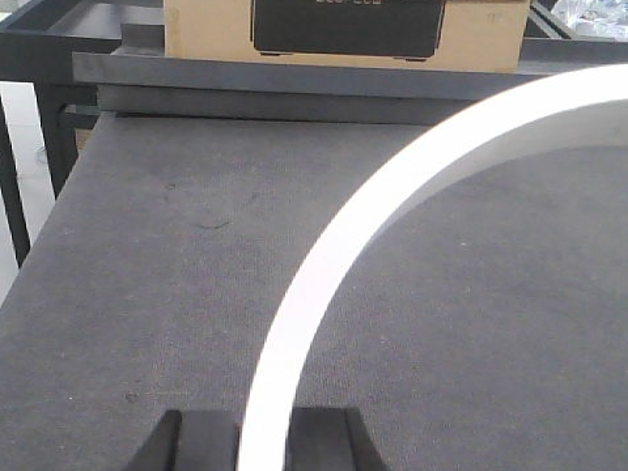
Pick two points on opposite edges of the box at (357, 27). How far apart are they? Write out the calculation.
Physical size ≈ 46.2 cm
Edges: (165, 27), (523, 27)
Apparent size = 523 − 165 = 358 px
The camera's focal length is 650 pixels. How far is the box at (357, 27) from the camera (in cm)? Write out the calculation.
Distance = focal length × physical size / apparent size = 650 × 46.2 / 358 = 83.9 cm
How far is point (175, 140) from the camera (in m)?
0.829
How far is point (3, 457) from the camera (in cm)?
42.3
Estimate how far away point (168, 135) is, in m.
0.839
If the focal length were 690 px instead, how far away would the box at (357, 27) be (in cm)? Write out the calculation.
Distance = focal length × physical size / apparent size = 690 × 46.2 / 358 = 89.0 cm
